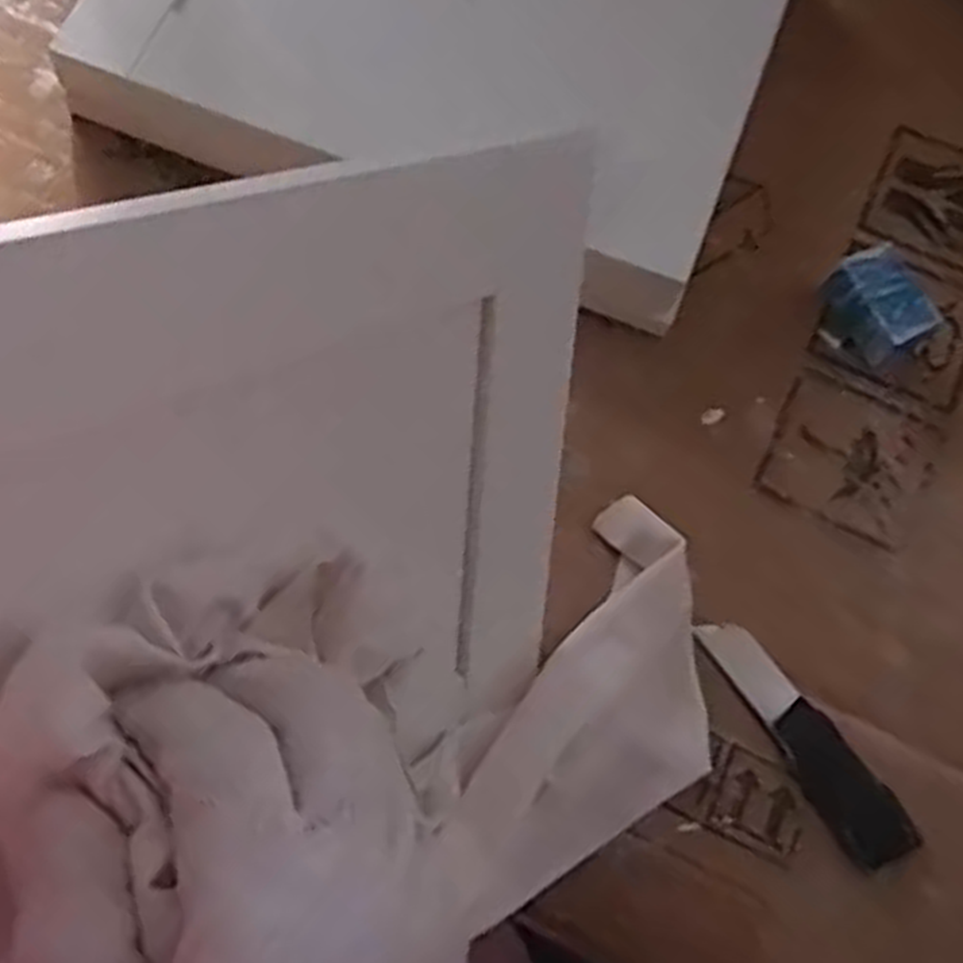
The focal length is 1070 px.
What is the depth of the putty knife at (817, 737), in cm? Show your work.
Edge pixels: (727, 624), (896, 863)
True span across the line of sight ≈ 11.1 cm
Span in pixels = sqrt((896 - 727)^2 + (863 - 624)^2) = 293 px
Depth = focal length * true span / span in pixels = 1070 * 11.1 / 293 = 40.5 cm
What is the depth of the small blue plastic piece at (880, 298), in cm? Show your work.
Edge pixels: (842, 259), (914, 352)
True span across the line of sight ≈ 5.0 cm
Span in pixels = sqrt((914 - 842)^2 + (352 - 259)^2) = 118 px
Depth = focal length * true span / span in pixels = 1070 * 5.0 / 118 = 45.3 cm
